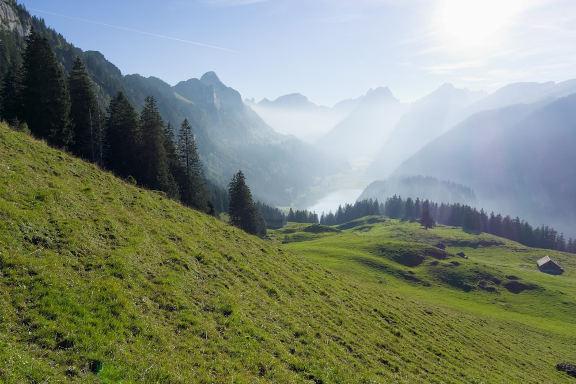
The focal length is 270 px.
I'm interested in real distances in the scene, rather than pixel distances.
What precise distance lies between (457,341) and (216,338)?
27081 mm

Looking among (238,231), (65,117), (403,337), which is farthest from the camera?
(65,117)

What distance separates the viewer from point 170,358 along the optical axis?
10492 millimetres

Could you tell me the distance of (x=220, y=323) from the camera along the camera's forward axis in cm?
1440

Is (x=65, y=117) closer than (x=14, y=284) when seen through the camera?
No

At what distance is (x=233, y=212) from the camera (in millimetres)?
78875

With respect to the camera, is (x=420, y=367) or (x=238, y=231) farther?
(x=238, y=231)

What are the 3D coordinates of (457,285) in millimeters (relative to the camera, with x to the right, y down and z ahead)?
(49845, 27588, 79438)

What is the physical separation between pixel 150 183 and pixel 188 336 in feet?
154

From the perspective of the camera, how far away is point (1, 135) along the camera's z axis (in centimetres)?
2156

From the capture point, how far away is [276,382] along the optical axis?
38.7ft

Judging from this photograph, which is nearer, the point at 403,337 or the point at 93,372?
the point at 93,372

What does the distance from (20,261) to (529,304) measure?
10006 cm

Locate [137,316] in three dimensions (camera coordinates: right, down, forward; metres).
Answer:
(-6.67, 5.53, 11.97)

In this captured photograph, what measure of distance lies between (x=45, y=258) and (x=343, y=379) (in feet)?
50.5

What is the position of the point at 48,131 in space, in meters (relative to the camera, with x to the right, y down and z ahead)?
(-34.89, -8.82, 39.41)

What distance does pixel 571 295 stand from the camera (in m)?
75.9

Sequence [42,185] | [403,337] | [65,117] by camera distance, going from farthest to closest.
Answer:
[65,117]
[403,337]
[42,185]

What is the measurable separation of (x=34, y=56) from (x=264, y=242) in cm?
4458

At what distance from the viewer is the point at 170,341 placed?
37.8ft

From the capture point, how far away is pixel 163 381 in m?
9.34

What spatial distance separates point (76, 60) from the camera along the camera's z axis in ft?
164

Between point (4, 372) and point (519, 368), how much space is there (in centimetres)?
3931
